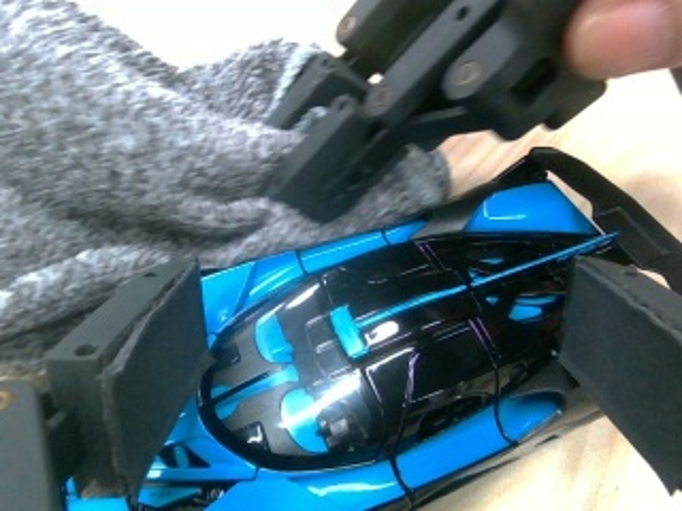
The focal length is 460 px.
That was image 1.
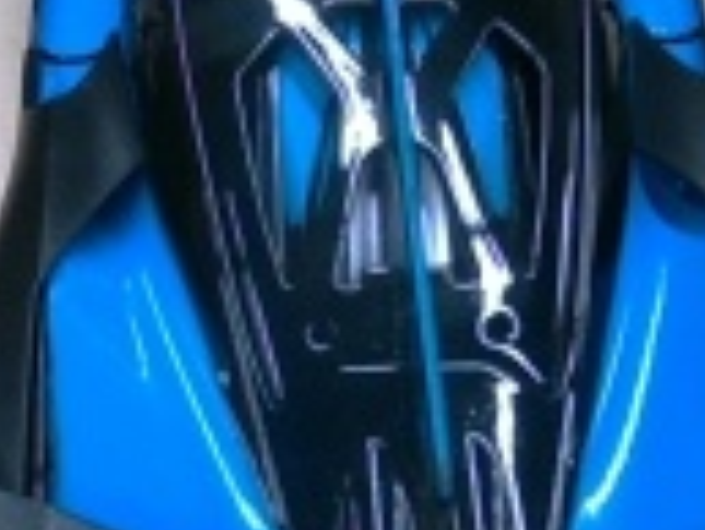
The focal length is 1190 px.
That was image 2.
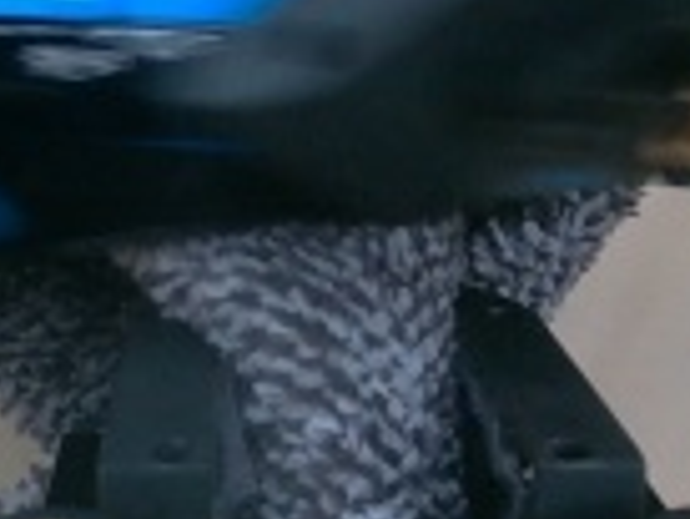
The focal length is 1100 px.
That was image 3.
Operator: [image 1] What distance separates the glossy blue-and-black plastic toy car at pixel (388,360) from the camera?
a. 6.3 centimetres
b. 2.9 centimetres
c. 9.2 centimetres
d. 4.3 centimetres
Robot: c. 9.2 centimetres
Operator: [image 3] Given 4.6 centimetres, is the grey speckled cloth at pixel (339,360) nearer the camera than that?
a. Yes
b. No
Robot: b. No
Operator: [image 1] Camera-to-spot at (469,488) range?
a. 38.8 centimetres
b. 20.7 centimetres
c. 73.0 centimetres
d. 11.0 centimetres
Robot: d. 11.0 centimetres
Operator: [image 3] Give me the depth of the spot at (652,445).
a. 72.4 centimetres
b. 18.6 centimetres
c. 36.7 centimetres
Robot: b. 18.6 centimetres
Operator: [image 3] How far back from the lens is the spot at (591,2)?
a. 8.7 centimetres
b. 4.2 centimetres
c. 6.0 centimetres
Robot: c. 6.0 centimetres
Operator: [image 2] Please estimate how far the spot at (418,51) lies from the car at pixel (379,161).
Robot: 1.0 centimetres
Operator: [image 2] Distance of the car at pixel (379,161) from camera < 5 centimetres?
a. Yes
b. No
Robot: b. No
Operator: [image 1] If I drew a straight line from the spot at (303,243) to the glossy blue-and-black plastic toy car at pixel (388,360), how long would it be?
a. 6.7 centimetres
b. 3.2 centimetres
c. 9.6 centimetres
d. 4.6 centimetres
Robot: d. 4.6 centimetres
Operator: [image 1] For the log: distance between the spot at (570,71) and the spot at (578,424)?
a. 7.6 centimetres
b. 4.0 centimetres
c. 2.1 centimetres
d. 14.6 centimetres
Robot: a. 7.6 centimetres
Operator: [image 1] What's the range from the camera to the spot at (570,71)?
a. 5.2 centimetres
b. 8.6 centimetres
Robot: b. 8.6 centimetres
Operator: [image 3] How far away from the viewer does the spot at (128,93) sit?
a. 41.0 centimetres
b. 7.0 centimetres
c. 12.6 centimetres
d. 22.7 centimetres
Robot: b. 7.0 centimetres
